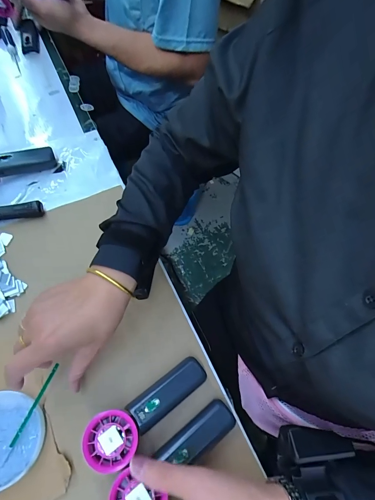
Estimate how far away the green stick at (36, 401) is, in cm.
33.5
